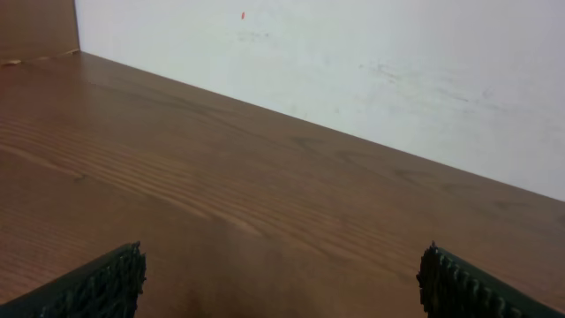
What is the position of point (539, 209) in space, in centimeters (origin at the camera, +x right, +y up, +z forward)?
(49.7, -9.8, 55.3)

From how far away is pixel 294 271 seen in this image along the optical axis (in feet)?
0.95

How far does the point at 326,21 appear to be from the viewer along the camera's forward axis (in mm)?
522

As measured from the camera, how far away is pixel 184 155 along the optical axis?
1.329 feet

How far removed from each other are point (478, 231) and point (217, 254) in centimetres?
39.2

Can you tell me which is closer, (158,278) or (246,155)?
(158,278)

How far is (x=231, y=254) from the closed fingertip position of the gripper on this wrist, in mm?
208

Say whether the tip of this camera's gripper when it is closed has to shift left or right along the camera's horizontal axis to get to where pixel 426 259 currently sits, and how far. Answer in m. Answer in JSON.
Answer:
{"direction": "right", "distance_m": 0.047}

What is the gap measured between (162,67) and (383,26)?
454 mm

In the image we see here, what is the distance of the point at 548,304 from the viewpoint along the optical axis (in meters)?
0.34

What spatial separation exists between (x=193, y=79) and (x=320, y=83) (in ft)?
0.90

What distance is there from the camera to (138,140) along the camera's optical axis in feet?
1.34

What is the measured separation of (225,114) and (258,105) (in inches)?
3.86

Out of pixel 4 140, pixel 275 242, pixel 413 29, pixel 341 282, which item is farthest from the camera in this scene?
pixel 413 29

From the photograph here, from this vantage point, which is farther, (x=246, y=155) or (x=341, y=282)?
(x=246, y=155)

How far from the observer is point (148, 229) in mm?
287

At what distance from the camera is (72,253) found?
246 millimetres

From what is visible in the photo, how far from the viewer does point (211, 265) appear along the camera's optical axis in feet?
0.89

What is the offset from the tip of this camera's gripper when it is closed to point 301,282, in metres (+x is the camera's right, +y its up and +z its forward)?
(0.017, -0.087, 0.186)

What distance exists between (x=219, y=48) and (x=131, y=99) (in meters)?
0.20

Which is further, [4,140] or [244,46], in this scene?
[244,46]

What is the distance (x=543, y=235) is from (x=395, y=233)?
11.94 inches

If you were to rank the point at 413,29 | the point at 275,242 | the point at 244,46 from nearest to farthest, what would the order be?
the point at 275,242
the point at 413,29
the point at 244,46

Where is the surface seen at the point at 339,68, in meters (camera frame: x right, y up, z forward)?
(0.106, 0.177, 0.558)

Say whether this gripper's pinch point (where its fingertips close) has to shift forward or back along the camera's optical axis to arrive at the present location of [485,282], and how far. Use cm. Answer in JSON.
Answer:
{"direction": "back", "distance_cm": 2.7}

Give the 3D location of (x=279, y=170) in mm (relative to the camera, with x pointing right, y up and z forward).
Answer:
(-8, -17, 434)

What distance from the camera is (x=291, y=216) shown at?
1.171 feet
